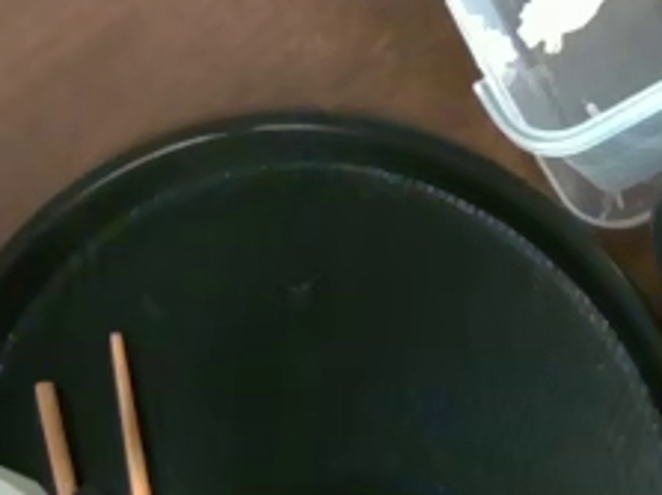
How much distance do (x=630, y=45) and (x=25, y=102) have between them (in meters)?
0.28

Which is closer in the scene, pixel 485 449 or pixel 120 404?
pixel 485 449

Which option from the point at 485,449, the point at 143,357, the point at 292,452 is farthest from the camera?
the point at 143,357

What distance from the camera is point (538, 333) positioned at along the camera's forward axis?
342 millimetres

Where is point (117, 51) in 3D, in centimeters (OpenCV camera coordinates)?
(-9.2, -8.5, 45.4)

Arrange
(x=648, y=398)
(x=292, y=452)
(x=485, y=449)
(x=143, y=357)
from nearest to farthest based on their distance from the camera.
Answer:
(x=648, y=398) → (x=485, y=449) → (x=292, y=452) → (x=143, y=357)

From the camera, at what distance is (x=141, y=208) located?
425 mm

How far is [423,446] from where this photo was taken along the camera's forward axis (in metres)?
0.35

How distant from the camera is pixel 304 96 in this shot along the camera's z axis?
407 millimetres

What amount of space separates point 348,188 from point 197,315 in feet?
0.28

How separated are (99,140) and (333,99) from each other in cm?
11.5

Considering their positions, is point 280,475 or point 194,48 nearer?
point 280,475

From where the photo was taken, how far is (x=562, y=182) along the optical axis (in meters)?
0.34

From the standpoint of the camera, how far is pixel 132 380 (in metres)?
0.42

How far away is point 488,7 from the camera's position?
0.33 metres

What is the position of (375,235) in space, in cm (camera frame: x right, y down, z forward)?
(1.8, -0.4, 37.7)

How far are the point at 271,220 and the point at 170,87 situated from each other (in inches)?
3.24

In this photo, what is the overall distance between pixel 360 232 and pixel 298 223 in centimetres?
2.8

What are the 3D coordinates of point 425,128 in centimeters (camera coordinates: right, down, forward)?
(3.8, -4.5, 38.0)

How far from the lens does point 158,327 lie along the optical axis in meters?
0.41

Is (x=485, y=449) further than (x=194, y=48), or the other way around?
(x=194, y=48)

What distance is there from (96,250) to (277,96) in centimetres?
10.3

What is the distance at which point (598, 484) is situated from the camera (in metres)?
0.32
